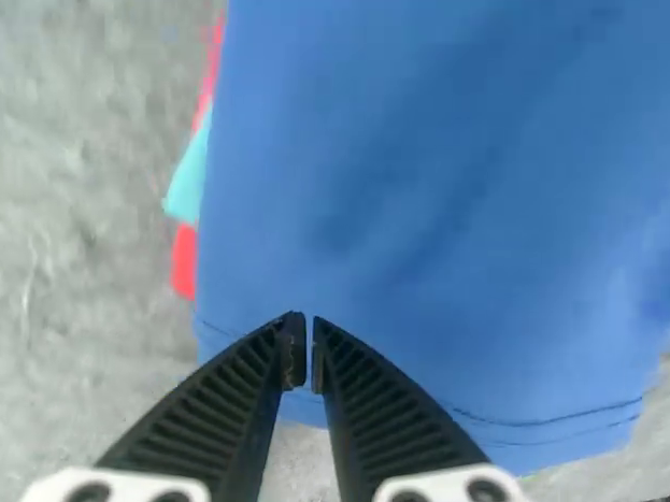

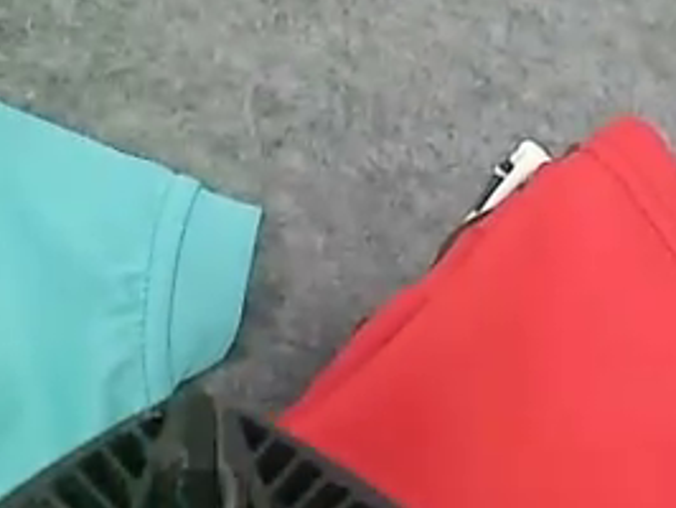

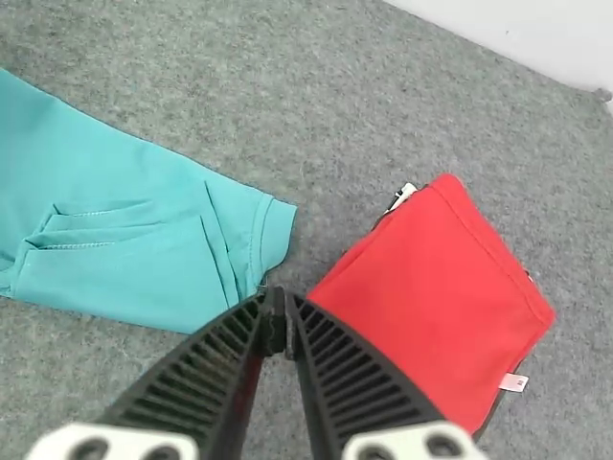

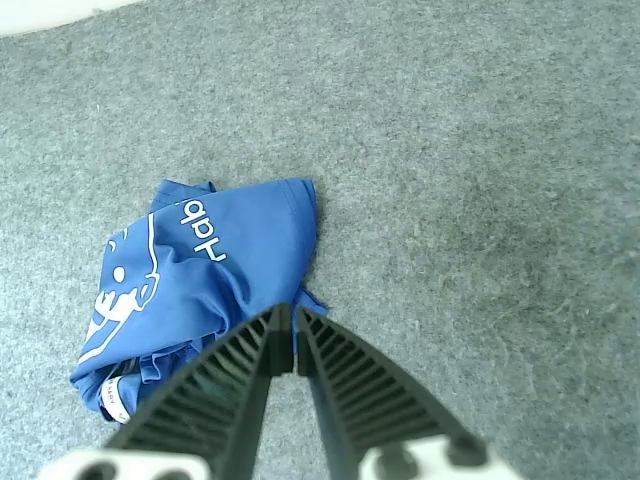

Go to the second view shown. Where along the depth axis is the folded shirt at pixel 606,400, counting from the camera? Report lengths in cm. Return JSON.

{"estimate_cm": 33.2}

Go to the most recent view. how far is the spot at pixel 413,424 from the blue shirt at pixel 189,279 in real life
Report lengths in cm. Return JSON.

{"estimate_cm": 24.5}

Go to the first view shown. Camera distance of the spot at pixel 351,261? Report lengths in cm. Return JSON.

{"estimate_cm": 18.9}

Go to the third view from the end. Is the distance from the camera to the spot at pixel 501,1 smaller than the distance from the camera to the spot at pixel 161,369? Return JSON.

{"estimate": false}

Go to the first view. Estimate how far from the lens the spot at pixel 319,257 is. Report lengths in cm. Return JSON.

{"estimate_cm": 18.8}

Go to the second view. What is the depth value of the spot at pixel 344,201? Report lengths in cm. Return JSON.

{"estimate_cm": 39.0}

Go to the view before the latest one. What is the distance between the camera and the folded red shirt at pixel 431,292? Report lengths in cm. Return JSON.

{"estimate_cm": 32.1}

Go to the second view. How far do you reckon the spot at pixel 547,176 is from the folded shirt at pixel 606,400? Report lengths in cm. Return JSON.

{"estimate_cm": 6.8}

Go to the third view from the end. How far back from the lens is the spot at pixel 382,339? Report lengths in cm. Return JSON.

{"estimate_cm": 32.8}

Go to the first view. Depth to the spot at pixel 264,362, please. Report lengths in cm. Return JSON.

{"estimate_cm": 11.3}

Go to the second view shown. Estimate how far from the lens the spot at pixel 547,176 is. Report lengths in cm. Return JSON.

{"estimate_cm": 34.5}

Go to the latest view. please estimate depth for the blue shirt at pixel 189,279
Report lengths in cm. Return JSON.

{"estimate_cm": 30.6}

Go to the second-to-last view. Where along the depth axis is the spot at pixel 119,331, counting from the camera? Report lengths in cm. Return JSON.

{"estimate_cm": 29.1}

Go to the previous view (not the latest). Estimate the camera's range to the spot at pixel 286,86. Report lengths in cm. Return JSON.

{"estimate_cm": 40.7}

